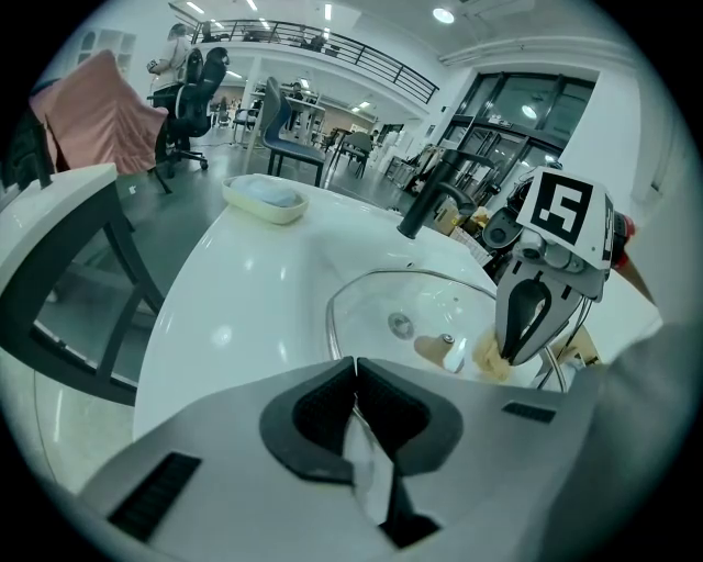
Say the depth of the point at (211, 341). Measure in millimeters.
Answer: 82mm.
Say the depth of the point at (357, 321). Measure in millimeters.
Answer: 257mm.
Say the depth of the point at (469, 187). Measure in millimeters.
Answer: 2517mm.
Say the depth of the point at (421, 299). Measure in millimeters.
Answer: 348mm.
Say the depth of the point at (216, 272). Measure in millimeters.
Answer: 112mm.
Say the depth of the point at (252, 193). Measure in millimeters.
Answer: 160mm.
